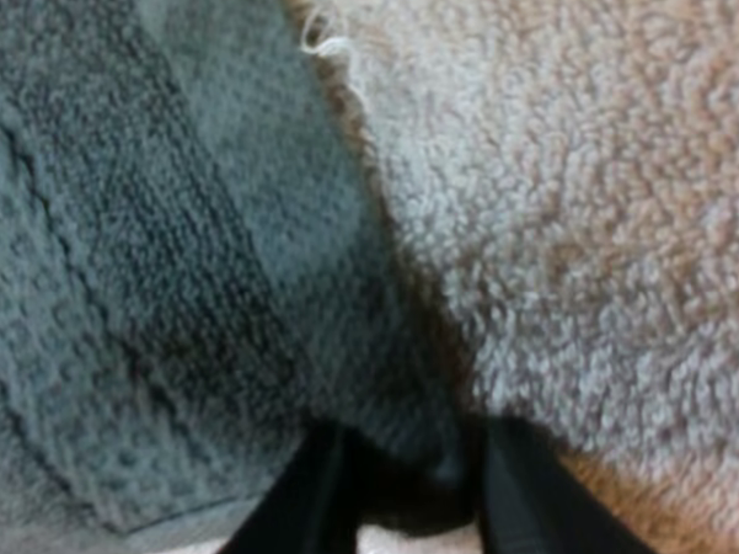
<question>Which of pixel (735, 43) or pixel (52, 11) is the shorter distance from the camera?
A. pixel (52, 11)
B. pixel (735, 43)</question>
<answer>B. pixel (735, 43)</answer>
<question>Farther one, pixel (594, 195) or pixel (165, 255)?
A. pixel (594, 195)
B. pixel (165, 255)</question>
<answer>B. pixel (165, 255)</answer>
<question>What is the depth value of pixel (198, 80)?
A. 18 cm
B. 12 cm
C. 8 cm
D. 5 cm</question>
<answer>B. 12 cm</answer>
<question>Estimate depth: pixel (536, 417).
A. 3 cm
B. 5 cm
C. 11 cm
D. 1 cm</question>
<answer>C. 11 cm</answer>
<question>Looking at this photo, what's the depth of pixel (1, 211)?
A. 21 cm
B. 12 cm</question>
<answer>B. 12 cm</answer>
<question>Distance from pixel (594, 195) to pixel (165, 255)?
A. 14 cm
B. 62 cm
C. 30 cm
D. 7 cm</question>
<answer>D. 7 cm</answer>
